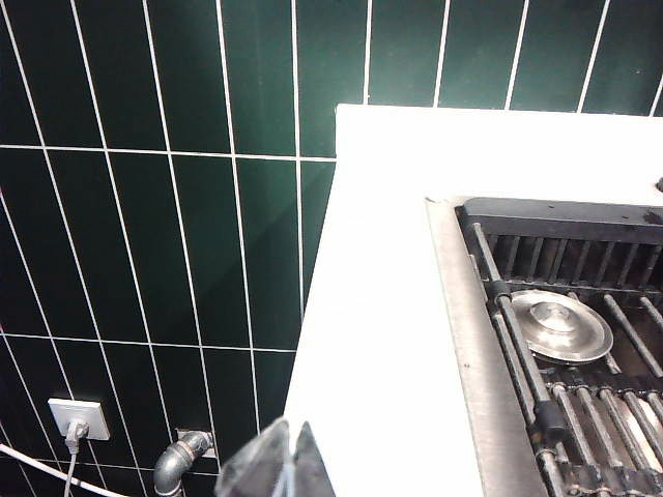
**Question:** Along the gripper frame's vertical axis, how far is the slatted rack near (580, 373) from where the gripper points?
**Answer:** In the gripper frame, the vertical correction needed to align with the slatted rack near (580, 373) is 16.3 centimetres down.

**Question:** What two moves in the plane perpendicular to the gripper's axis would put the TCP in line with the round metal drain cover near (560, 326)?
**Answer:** You'd move 17.6 centimetres to the right and 14.7 centimetres down.

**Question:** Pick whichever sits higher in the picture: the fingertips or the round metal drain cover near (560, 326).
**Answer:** In the picture, the round metal drain cover near (560, 326) appears higher than the fingertips.

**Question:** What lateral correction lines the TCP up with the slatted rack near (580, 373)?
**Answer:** 18.0 centimetres to the right or so.

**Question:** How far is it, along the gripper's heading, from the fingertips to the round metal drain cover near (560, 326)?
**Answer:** Close to 22.4 centimetres.

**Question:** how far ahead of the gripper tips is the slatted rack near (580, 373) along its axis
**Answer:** About 19.1 centimetres, forward only.

